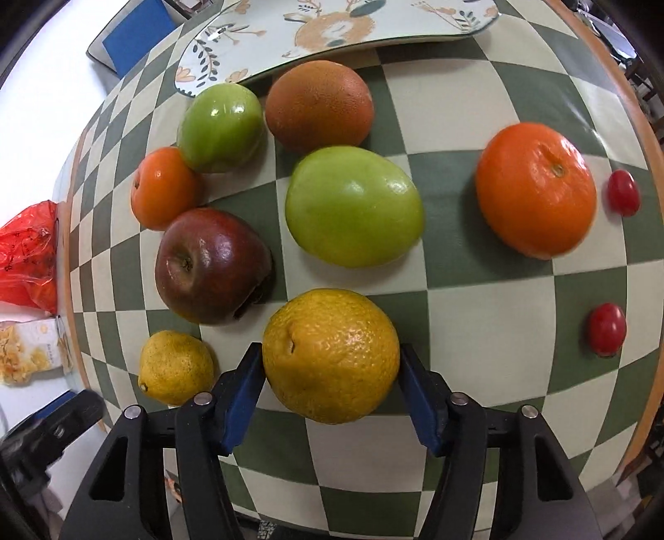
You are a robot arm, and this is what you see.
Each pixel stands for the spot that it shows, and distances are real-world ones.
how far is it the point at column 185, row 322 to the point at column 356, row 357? 15.8 cm
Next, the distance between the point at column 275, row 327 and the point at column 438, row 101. 15.7 cm
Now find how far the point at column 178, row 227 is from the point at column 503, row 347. 18.7 cm
